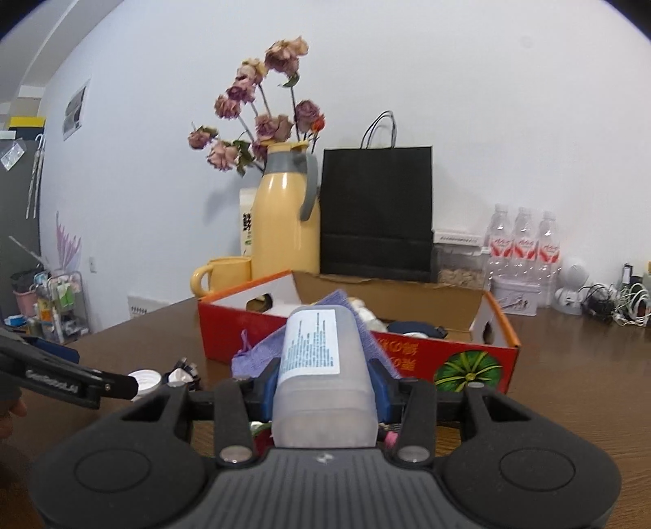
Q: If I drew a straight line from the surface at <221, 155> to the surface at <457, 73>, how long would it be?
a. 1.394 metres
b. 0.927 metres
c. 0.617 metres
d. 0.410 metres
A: c. 0.617 metres
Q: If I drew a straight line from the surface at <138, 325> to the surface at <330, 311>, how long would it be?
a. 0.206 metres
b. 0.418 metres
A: b. 0.418 metres
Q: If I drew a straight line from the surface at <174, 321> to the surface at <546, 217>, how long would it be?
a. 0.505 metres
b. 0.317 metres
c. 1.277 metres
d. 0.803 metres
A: d. 0.803 metres
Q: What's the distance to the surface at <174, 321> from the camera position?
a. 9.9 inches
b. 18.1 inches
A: b. 18.1 inches
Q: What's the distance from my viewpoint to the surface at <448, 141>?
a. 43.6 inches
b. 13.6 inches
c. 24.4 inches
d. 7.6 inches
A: c. 24.4 inches
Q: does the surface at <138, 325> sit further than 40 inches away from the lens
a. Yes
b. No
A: b. No
